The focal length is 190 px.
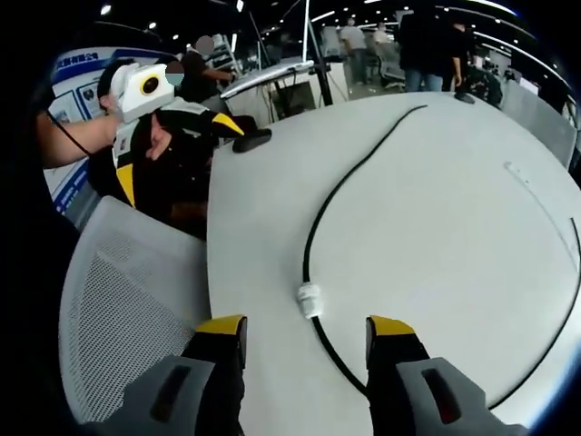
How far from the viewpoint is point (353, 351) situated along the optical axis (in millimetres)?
137

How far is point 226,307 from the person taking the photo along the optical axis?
19.1cm

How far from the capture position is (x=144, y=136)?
178 millimetres

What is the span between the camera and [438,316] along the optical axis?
13.0 cm

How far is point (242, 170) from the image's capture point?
35.5 cm

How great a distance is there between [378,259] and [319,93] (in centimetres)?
190.7

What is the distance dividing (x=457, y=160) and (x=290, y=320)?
0.365 metres

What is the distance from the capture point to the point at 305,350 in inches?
5.80

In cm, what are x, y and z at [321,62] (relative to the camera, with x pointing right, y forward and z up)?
(7.5, 45.6, 53.5)

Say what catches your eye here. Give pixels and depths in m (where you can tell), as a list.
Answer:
- cable [332, 193]
- gland [310, 299]: 0.160 m

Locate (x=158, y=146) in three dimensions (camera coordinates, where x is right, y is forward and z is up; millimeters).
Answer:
(-204, 206, 115)

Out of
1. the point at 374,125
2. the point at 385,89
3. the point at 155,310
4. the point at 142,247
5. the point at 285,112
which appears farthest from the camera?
the point at 385,89

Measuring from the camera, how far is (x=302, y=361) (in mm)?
141

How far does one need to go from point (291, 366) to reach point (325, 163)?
0.289m

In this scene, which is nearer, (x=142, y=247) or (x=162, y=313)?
(x=162, y=313)

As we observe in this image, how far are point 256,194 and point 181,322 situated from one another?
8.70 inches

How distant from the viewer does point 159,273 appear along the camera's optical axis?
223 millimetres

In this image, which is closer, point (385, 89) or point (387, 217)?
point (387, 217)
